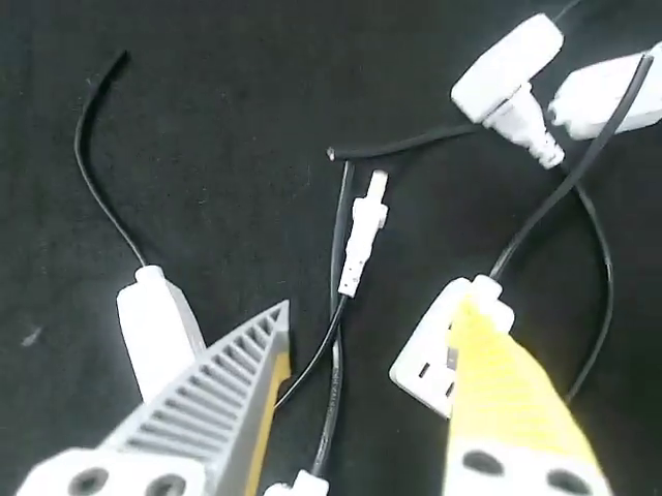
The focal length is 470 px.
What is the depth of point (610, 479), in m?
0.186
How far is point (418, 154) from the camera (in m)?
0.223
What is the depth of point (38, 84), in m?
0.221
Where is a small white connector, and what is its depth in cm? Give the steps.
Pixel: (368, 211)
Endpoints: (355, 293), (377, 170)
Size in pixels = √((377 - 355)² + (293 - 170)²) = 125 px
Physical size ≈ 5.3 cm
Distance from the camera = focal length · physical size / size in pixels = 470 · 5.3 / 125 = 19.9 cm
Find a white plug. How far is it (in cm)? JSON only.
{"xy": [492, 92], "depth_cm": 21.4}
